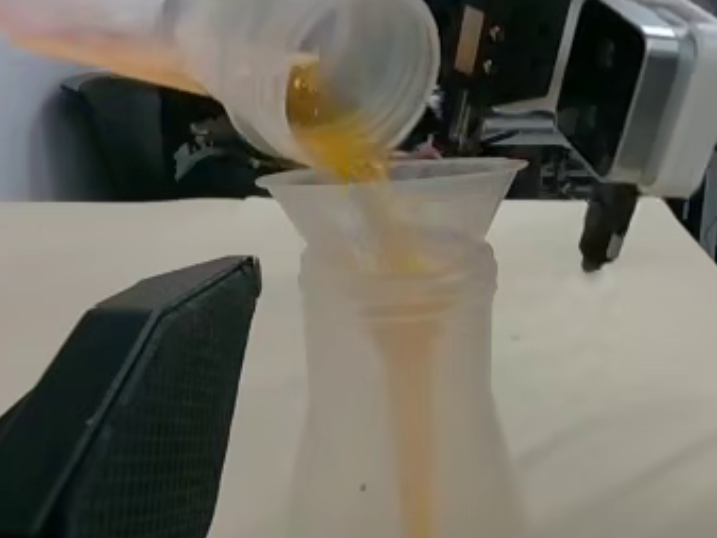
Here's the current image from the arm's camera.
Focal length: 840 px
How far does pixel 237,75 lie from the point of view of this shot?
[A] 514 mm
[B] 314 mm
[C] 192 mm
C
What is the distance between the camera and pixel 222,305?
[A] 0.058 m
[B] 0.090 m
B
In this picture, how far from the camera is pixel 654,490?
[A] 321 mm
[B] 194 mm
A
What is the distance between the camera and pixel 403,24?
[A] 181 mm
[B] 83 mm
A
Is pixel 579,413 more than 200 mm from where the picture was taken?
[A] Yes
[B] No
A
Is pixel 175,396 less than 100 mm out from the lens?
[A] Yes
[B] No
A
